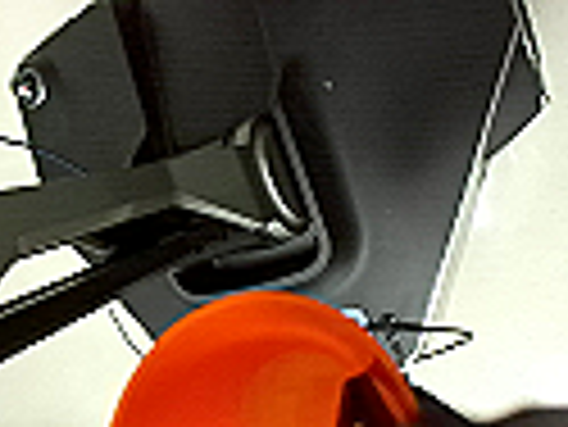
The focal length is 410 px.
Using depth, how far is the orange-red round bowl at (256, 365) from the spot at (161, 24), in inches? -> 20.9 in
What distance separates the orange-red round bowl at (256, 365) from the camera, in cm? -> 16.2 cm
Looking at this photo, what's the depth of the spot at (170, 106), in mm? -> 560 mm
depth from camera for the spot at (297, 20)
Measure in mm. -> 425 mm
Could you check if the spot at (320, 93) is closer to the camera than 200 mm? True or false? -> False
